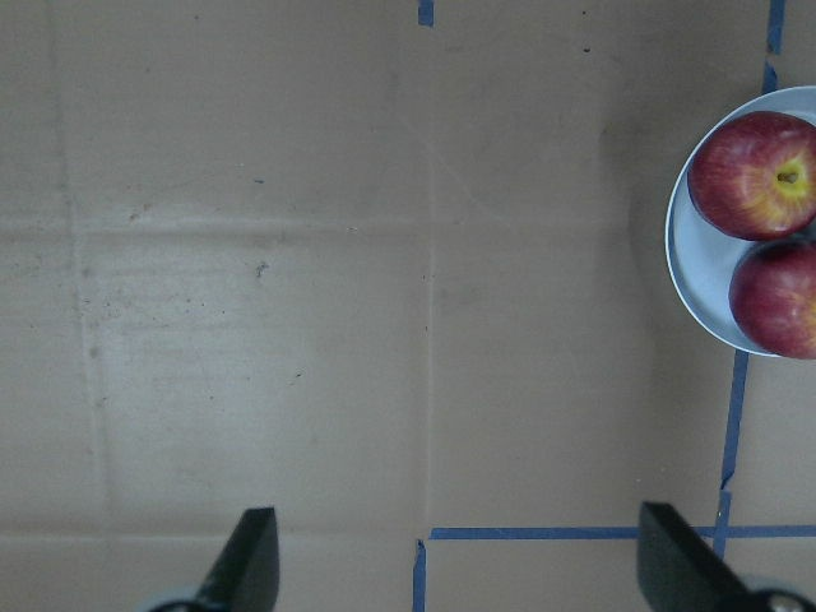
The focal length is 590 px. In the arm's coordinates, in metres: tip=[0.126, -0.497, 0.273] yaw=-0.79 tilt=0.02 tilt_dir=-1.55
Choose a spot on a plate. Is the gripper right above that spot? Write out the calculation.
Plate: pixel (704, 255)
Spot straight below the gripper: (424, 342)
Error right in the picture ≈ 0.196 m
Error up in the picture ≈ 0.059 m
Picture right, in the arm's axes = (cos(yaw), sin(yaw)) = (cos(-0.79), sin(-0.79)) = (0.704, -0.710)
Picture up, in the arm's axes = (-sin(yaw), cos(yaw)) = (0.710, 0.704)
Move = error right * picture right + error up * picture up = 0.196 * (0.704, -0.710) + 0.059 * (0.710, 0.704) = (0.180, -0.098) m
Goal = tip + move = (0.126, -0.497) + (0.180, -0.098) = (0.306, -0.595) m
Distance to move = sqrt(0.180^2 + (-0.098)^2) = 0.205 m
Lined up (within 0.02 m)? 0.205 >= 0.02, so no
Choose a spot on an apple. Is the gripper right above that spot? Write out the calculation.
Apple: pixel (752, 172)
Spot straight below the gripper: (424, 342)
Error right in the picture ≈ 0.191 m
Error up in the picture ≈ 0.109 m
Picture right, in the arm's axes = (cos(yaw), sin(yaw)) = (cos(-0.79), sin(-0.79)) = (0.704, -0.710)
Picture up, in the arm's axes = (-sin(yaw), cos(yaw)) = (0.710, 0.704)
Move = error right * picture right + error up * picture up = 0.191 * (0.704, -0.710) + 0.109 * (0.710, 0.704) = (0.212, -0.059) m
Goal = tip + move = (0.126, -0.497) + (0.212, -0.059) = (0.338, -0.556) m
Distance to move = sqrt(0.212^2 + (-0.059)^2) = 0.220 m
Lined up (within 0.02 m)? 0.220 >= 0.02, so no
